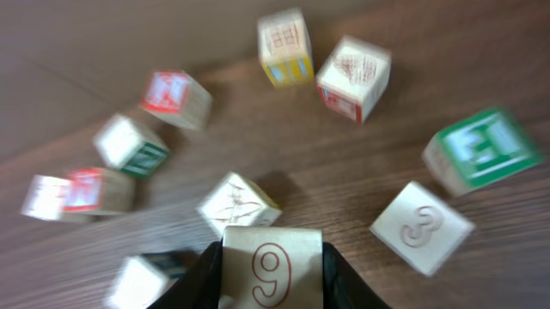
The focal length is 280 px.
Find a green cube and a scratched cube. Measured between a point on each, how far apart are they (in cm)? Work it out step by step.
Green cube: at (481, 148), depth ≈ 12.7 cm
Scratched cube: at (238, 204), depth ≈ 15.7 cm
Gap across the image ≈ 11.9 cm
Depth gap = 15.7 − 12.7 = 3.0 cm
Straight-line distance = √(gap across the image² + depth gap²) = √(11.9² + 3.0²) = 12.3 cm
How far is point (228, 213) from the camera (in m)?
0.158
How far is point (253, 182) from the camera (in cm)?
19.1
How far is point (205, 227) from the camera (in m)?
0.192
